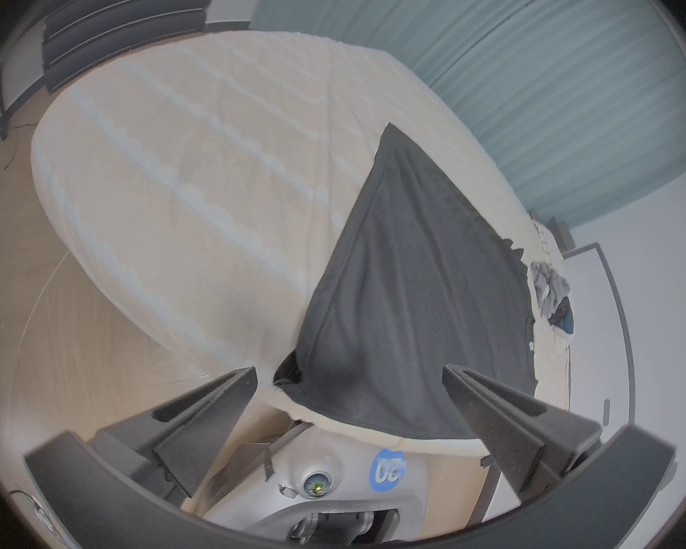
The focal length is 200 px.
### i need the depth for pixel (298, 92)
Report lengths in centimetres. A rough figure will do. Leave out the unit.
23

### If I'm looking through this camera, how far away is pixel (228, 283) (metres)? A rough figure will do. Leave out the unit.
0.13

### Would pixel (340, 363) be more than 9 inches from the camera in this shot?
No.

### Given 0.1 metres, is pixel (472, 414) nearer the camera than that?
Yes.

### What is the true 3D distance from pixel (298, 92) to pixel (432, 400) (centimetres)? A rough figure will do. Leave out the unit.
45

